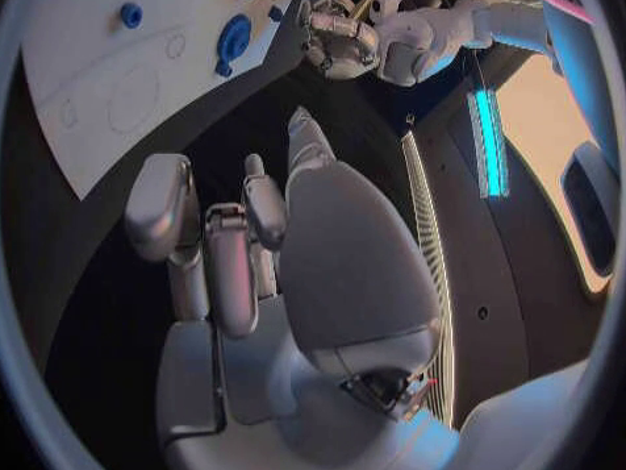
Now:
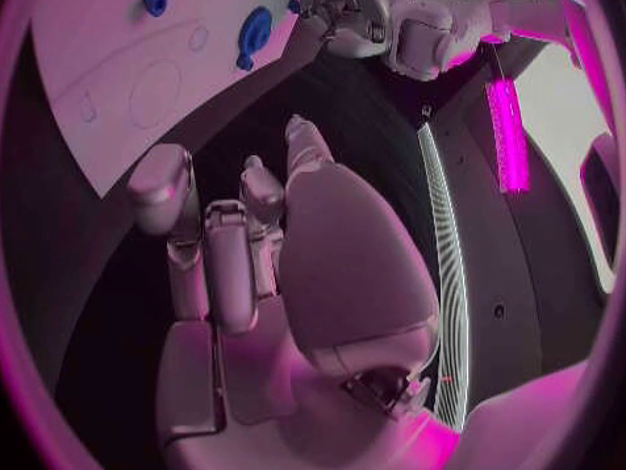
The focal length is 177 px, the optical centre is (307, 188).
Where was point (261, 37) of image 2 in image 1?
[240, 44]
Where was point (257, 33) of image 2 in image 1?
[236, 40]
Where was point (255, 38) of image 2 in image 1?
[234, 46]
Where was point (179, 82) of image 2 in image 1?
[157, 88]
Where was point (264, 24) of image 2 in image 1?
[244, 31]
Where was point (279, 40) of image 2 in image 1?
[259, 47]
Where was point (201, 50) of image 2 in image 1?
[179, 58]
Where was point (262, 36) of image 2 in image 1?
[241, 43]
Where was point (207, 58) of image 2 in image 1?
[184, 65]
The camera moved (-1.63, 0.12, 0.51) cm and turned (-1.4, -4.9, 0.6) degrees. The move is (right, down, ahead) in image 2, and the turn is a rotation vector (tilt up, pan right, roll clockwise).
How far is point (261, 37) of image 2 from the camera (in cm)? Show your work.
In image 1: (240, 44)
Lens distortion: too large to triangulate
Depth ≈ 21.4 cm
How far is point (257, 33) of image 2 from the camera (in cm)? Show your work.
In image 1: (236, 40)
Lens distortion: too large to triangulate
Depth ≈ 20.4 cm
